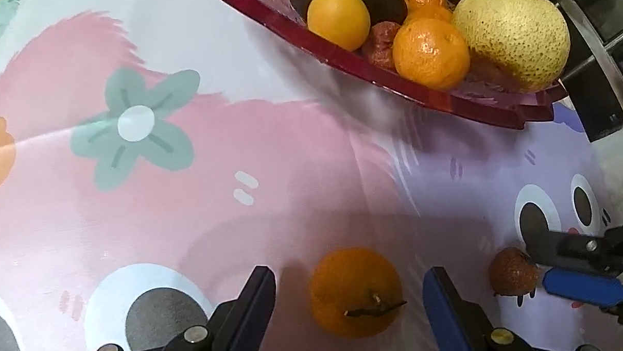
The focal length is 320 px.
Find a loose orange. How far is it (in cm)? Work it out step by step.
Pixel: (355, 291)
Opposite edges: (310, 299), (402, 287)
Span in the image = √((402 − 310)² + (299 − 287)²) = 93 px
True span ≈ 3.7 cm
Depth = focal length × true span / span in the image = 320 × 3.7 / 93 = 12.7 cm
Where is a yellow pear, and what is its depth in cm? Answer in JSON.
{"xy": [514, 37], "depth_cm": 12.6}
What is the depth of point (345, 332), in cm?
11.7
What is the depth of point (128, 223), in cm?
12.0
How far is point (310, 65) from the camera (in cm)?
18.2
